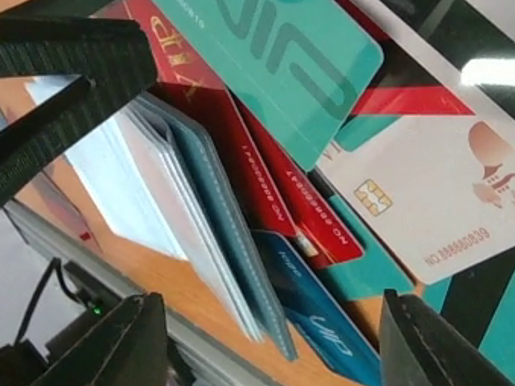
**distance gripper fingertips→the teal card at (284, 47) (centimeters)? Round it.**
6 centimeters

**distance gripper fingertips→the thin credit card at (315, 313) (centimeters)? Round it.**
13 centimeters

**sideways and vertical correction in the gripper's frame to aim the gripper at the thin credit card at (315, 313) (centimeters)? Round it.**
right: 2 centimeters and down: 9 centimeters

